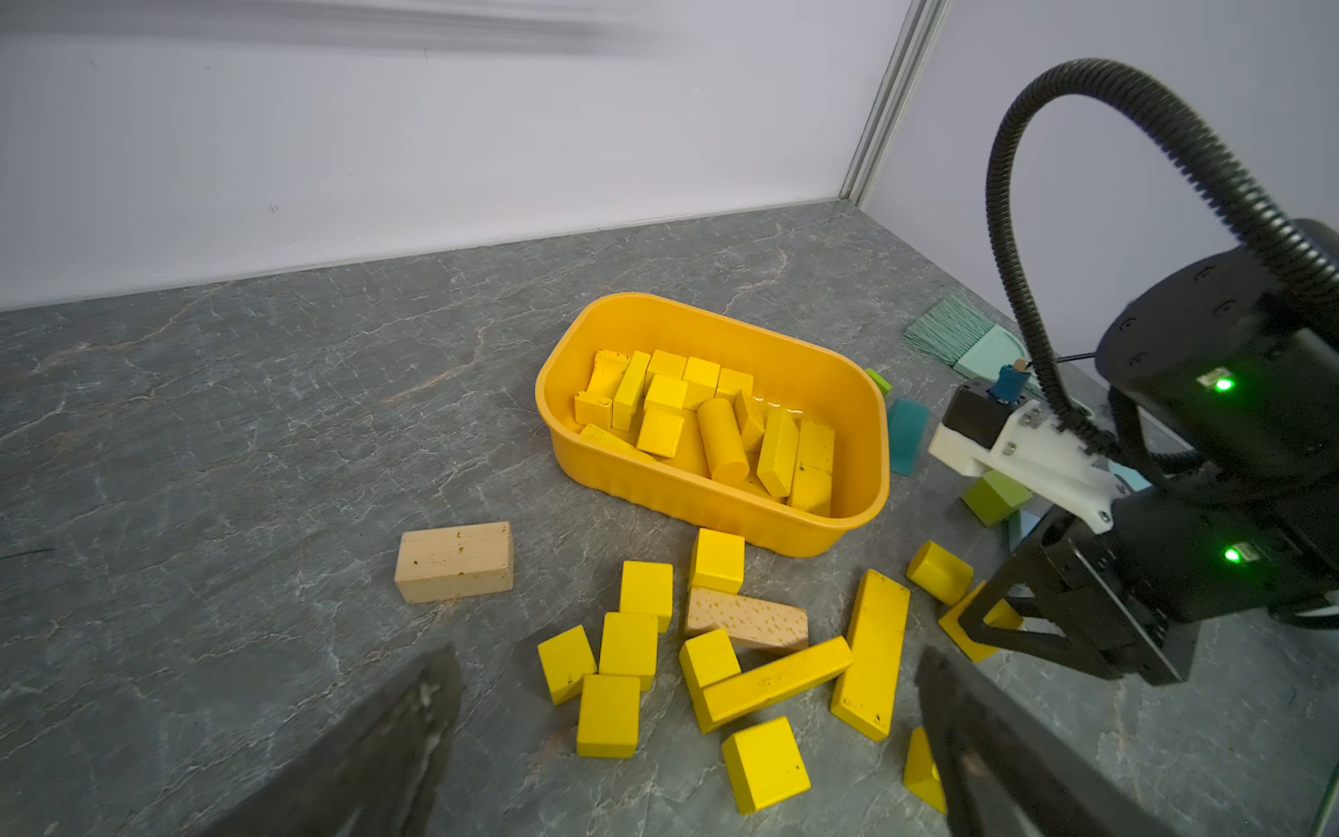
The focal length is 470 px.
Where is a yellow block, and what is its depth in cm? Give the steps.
Location: (867, 687)
Opposite edges: (857, 730), (892, 581)
Span in the image = √((892 − 857)² + (730 − 581)²) = 153 px
Real span ≈ 9.0 cm
Distance = focal length × real span / span in the image = 470 × 9.0 / 153 = 27.6 cm
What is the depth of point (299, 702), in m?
0.241
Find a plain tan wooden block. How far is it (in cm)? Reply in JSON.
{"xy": [453, 562], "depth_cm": 26.8}
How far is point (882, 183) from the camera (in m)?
0.760
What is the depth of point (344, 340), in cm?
40.5
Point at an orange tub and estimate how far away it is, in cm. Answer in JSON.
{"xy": [806, 379], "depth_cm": 40.3}
